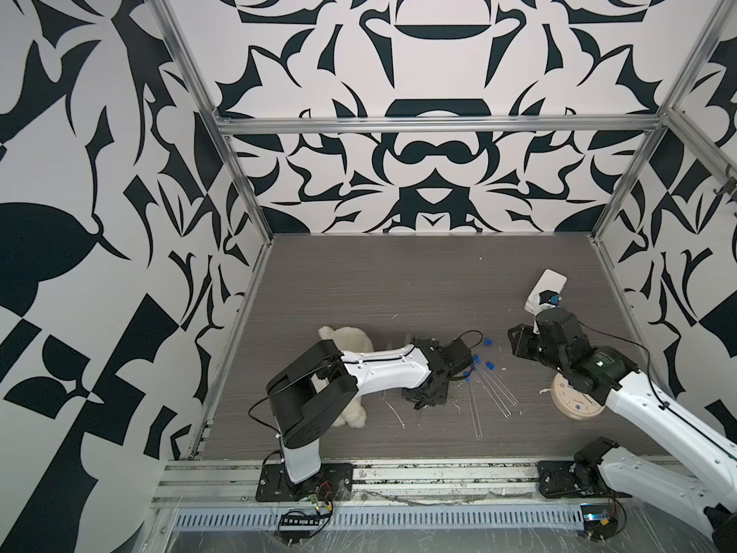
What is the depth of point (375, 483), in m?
0.763
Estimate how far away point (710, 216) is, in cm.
80.4
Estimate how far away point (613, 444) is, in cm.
66.6
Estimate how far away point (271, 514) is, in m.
0.722
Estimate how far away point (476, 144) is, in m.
1.012
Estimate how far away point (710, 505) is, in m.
0.476
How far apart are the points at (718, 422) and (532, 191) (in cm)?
76.0
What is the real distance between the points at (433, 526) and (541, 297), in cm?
51.7
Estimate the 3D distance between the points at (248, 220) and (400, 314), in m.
0.612
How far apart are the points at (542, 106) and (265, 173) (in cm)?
83.1
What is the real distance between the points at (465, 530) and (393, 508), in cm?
15.1
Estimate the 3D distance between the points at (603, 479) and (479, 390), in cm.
31.6
